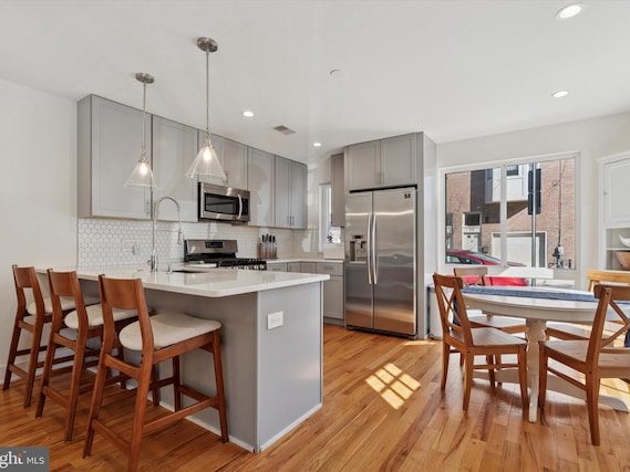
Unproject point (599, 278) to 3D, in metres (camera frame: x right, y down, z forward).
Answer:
(2.54, 0.38, 2.88)

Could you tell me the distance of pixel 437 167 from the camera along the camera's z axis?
4404 millimetres

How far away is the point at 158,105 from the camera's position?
10.6 feet

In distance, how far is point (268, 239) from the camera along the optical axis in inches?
205

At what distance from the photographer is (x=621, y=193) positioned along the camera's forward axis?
10.2 ft

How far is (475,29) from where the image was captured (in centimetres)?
204

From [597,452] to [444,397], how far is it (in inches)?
34.4

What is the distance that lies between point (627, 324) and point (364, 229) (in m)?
2.77

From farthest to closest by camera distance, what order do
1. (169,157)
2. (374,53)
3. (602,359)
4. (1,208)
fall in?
(169,157) → (1,208) → (374,53) → (602,359)

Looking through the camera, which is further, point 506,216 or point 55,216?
point 506,216

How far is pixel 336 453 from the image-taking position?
5.86ft

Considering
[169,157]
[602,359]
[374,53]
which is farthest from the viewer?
[169,157]

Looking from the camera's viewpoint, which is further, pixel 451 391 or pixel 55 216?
pixel 55 216

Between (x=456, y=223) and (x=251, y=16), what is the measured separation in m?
3.46

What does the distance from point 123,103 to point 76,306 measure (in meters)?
2.08

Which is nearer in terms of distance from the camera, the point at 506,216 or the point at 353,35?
the point at 353,35

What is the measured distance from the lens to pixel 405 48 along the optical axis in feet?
7.37

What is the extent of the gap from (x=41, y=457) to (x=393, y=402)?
6.76ft

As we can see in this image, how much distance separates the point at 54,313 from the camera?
2253mm

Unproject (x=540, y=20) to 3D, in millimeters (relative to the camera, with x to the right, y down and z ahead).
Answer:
(1346, -1285, 1934)

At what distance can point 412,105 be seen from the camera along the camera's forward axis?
3195 millimetres

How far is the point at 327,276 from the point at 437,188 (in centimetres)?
286

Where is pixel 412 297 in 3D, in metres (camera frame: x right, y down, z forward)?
(1.16, 0.74, 3.91)
